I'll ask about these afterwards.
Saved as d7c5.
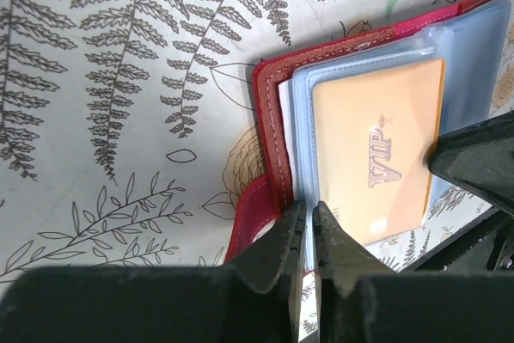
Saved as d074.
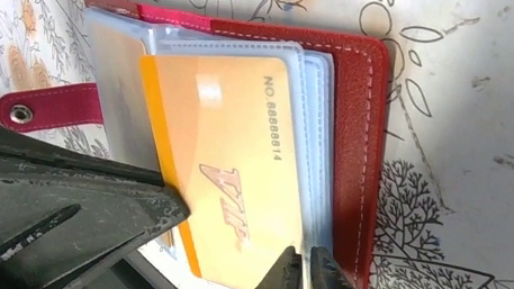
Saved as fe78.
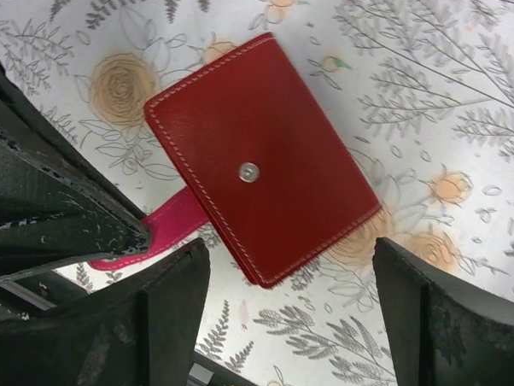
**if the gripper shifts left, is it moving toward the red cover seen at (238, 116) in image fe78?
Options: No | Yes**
Yes

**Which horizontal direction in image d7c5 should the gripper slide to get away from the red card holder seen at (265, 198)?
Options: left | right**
right

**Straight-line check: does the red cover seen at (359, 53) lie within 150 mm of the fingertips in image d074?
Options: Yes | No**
Yes

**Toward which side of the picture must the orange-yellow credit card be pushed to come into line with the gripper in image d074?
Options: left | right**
right

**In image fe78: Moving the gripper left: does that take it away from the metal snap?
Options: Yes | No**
No

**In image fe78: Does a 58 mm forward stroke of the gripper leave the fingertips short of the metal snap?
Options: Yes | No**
No

